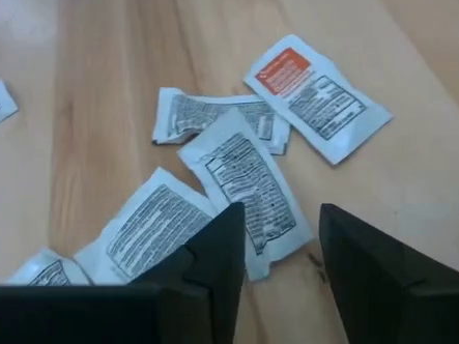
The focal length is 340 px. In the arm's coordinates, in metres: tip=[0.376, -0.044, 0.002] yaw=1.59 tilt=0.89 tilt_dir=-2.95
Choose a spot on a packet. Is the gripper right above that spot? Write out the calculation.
Packet: at (242, 182)
Going straight down, the gripper lands at: (288, 227)
Gap right in the image: about -0.017 m
Gap up in the image: about 0.018 m
Image right, in the arm's axes = (cos(yaw), sin(yaw)) = (cos(1.59), sin(1.59)) = (-0.019, 1.000)
Image up, in the arm's axes = (-sin(yaw), cos(yaw)) = (-1.000, -0.019)
Move = gap right * image right + gap up * image up = -0.017 * (-0.019, 1.000) + 0.018 * (-1.000, -0.019) = (-0.018, -0.017) m
Target = tip + move = (0.376, -0.044) + (-0.018, -0.017) = (0.358, -0.061) m
Distance to move = sqrt((-0.018)^2 + (-0.017)^2) = 0.025 m
Lined up (within 0.02 m)? 0.025 >= 0.02, so no
